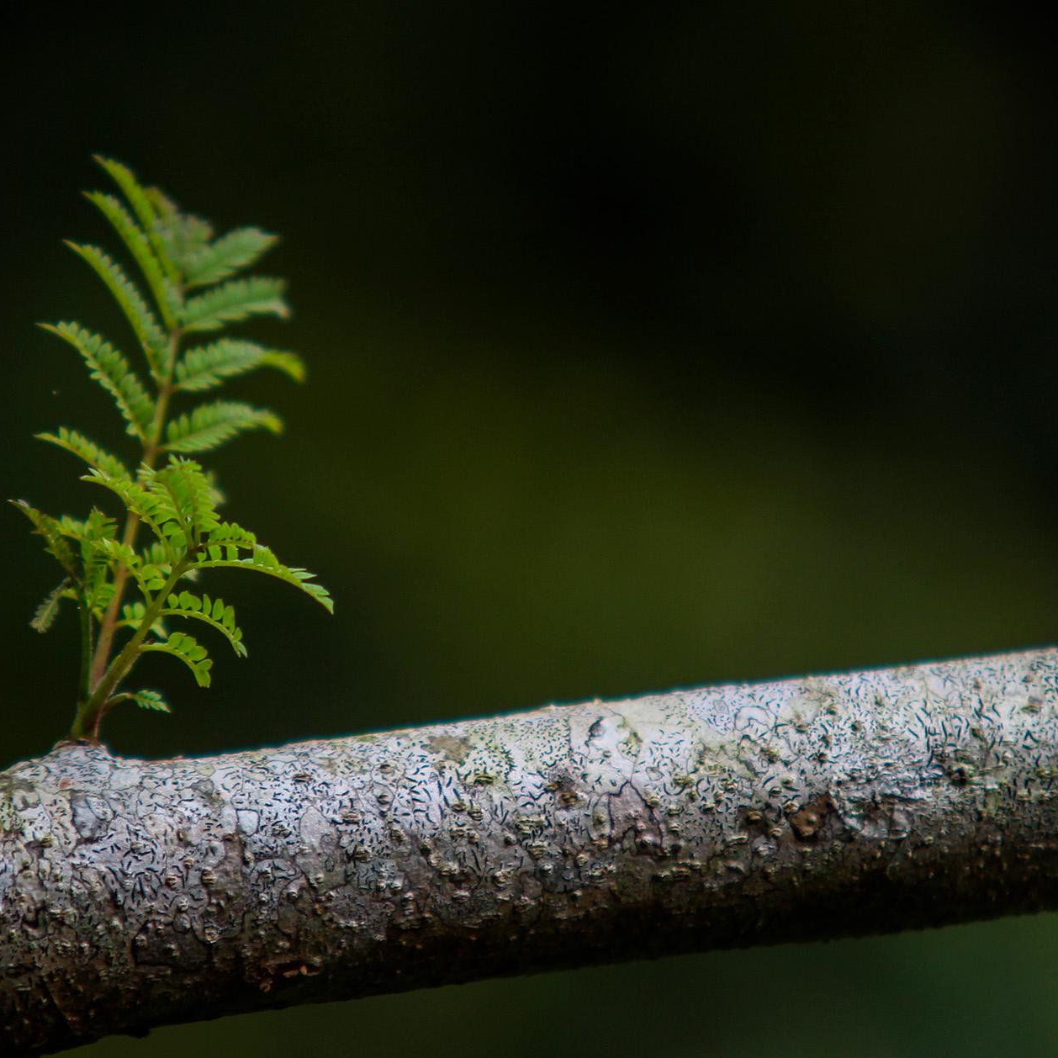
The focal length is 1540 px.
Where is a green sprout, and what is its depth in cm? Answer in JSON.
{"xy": [162, 449], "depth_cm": 22.0}
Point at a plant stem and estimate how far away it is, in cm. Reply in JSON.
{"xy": [122, 574], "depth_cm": 21.2}
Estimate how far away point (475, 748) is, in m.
0.203
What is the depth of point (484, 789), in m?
0.199
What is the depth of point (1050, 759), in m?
0.212
